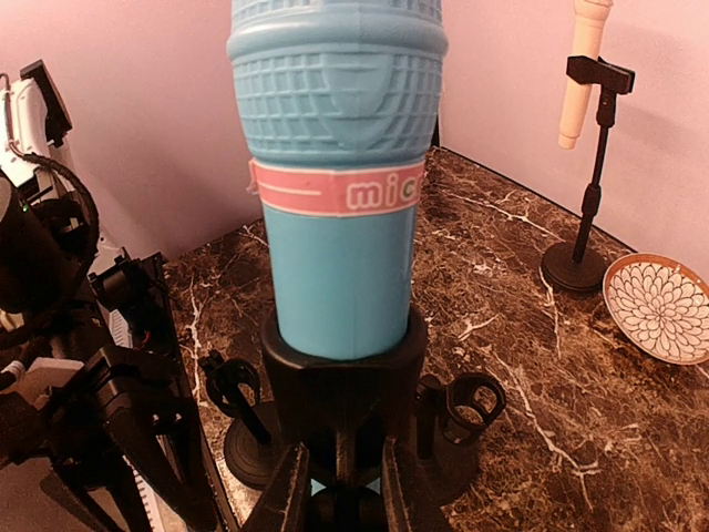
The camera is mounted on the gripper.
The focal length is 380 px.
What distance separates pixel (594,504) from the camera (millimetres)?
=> 275 millimetres
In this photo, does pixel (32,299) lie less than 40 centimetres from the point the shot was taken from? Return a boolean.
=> true
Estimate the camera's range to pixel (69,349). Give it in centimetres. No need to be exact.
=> 17 centimetres
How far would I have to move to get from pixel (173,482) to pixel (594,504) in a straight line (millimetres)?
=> 385 millimetres
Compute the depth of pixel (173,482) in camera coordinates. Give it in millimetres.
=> 150 millimetres
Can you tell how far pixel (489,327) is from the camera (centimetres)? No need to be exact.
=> 48 centimetres
